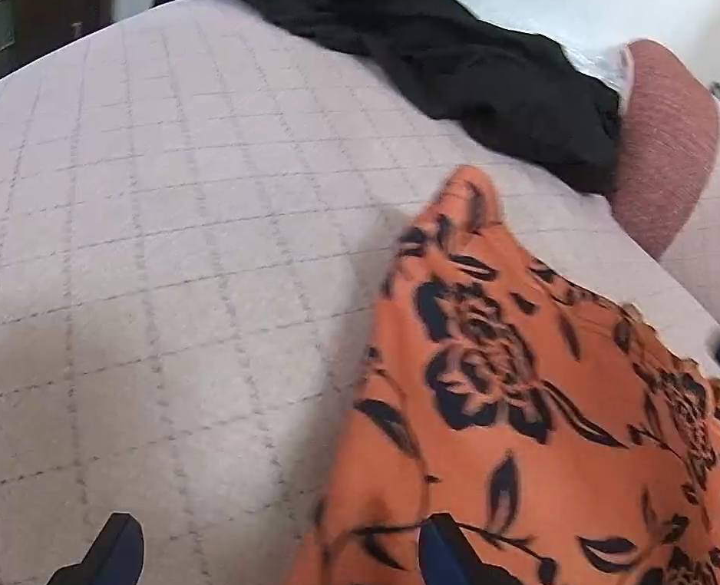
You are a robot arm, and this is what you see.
Q: So how far away from us is the surface at (x=117, y=379) in this picture? Reply in plain English.
A: About 0.153 m.
Q: Depth estimate for the cloth at (x=548, y=467), please. Reply in plain English.
A: 0.170 m.
Q: Less than 0.098 m between the lens and the bed at (x=64, y=299)?
A: Nope.
Q: depth from camera for the surface at (x=622, y=464)
Reply in plain English.
A: Roughly 0.181 m from the viewpoint.
Q: Quick one: depth of the surface at (x=285, y=259)? Reply in plain English.
A: Somewhere near 0.216 m.
Q: Can you tell if the surface at (x=523, y=112) is more than 0.85 m away from the camera?
A: Nope.
Q: Measure how far the surface at (x=117, y=379) and the surface at (x=461, y=194) are from each other. Reply in plain English.
A: Approximately 0.185 m.
